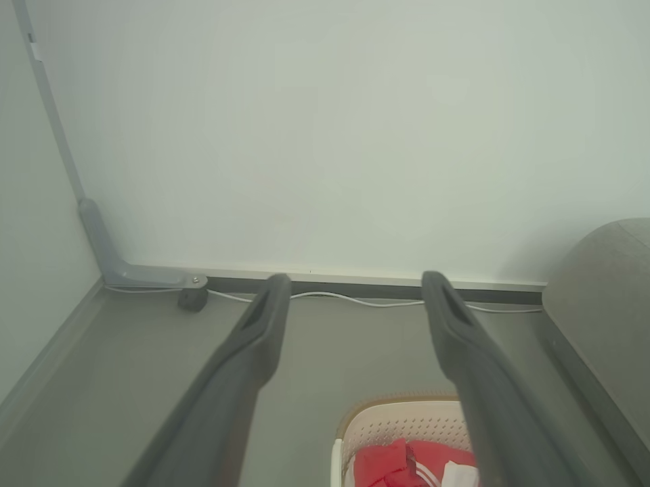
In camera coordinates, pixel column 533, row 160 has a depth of 61.8 cm.
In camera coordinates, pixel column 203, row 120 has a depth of 60.2 cm.
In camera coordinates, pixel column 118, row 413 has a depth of 56.1 cm.
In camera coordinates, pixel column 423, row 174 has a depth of 64.6 cm.
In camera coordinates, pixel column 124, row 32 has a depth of 52.7 cm.
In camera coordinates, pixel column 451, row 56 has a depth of 52.7 cm.
